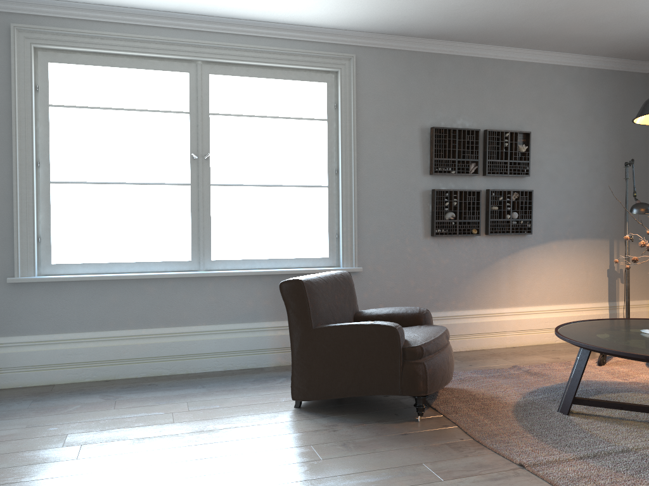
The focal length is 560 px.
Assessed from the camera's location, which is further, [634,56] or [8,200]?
[634,56]

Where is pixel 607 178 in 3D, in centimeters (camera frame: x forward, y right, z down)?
(554, 279, -60)

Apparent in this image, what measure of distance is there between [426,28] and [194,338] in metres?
3.11

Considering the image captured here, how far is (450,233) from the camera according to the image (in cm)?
498

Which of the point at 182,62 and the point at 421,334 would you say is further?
the point at 182,62

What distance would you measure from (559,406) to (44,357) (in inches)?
136

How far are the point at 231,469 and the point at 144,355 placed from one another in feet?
6.29

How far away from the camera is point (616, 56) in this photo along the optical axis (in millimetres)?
5387

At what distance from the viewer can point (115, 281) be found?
4.19 m

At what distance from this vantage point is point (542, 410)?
3293 millimetres

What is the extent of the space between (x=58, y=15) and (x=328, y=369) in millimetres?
3166

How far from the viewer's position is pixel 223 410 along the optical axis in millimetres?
3390

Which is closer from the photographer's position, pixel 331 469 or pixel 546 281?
pixel 331 469

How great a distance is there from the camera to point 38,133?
13.4 feet

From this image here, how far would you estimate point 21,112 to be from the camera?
3.98m

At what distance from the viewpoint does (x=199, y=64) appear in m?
4.39

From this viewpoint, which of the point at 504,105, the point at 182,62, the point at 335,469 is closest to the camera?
the point at 335,469

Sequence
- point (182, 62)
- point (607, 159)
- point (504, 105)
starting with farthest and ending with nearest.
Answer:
point (607, 159), point (504, 105), point (182, 62)

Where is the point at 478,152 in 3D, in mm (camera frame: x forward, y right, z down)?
(5030, 1376, -781)

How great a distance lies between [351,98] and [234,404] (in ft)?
8.64

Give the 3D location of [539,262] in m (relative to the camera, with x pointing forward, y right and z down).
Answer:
(5.30, 2.03, 0.22)

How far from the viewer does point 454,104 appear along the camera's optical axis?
5022 mm

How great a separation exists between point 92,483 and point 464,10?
3.91 metres
